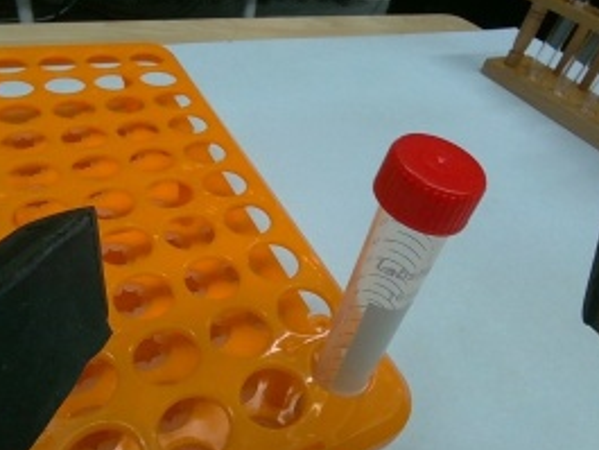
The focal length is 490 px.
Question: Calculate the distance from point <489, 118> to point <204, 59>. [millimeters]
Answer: 237 millimetres

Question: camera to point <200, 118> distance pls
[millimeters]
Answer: 232 millimetres

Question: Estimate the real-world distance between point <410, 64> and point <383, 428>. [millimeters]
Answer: 393 millimetres

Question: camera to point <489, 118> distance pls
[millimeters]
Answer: 404 millimetres

